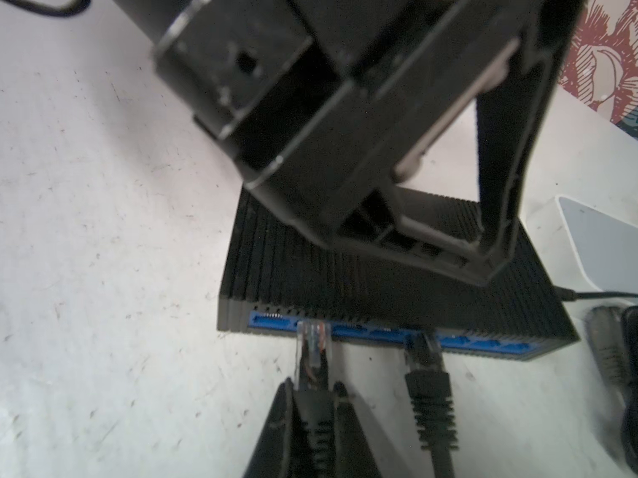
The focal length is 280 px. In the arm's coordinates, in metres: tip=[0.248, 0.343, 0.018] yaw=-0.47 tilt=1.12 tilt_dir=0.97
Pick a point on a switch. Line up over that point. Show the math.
Switch: pixel (293, 282)
Where the gripper would land: (308, 395)
Offset right in the picture ≈ -0.009 m
Offset up in the picture ≈ 0.031 m
Picture right, in the arm's axes = (cos(yaw), sin(yaw)) = (cos(-0.47), sin(-0.47)) = (0.892, -0.453)
Picture up, in the arm's axes = (-sin(yaw), cos(yaw)) = (0.453, 0.892)
Move = offset right * picture right + offset up * picture up = -0.009 * (0.892, -0.453) + 0.031 * (0.453, 0.892) = (0.006, 0.032) m
Target = tip + move = (0.248, 0.343) + (0.006, 0.032) = (0.254, 0.375) m
Length of the move = sqrt(0.006^2 + 0.032^2) = 0.033 m
Already lined up (within 0.02 m)? 0.033 >= 0.02, so no
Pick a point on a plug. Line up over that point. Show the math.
Plug: pixel (313, 336)
Where the gripper would land: (308, 395)
Offset right in the picture ≈ 0.000 m
Offset up in the picture ≈ 0.017 m
Picture right, in the arm's axes = (cos(yaw), sin(yaw)) = (cos(-0.47), sin(-0.47)) = (0.892, -0.453)
Picture up, in the arm's axes = (-sin(yaw), cos(yaw)) = (0.453, 0.892)
Move = offset right * picture right + offset up * picture up = 0.000 * (0.892, -0.453) + 0.017 * (0.453, 0.892) = (0.008, 0.015) m
Target = tip + move = (0.248, 0.343) + (0.008, 0.015) = (0.256, 0.358) m
Length of the move = sqrt(0.008^2 + 0.015^2) = 0.017 m
Already lined up (within 0.02 m)? 0.017 < 0.02, so yes
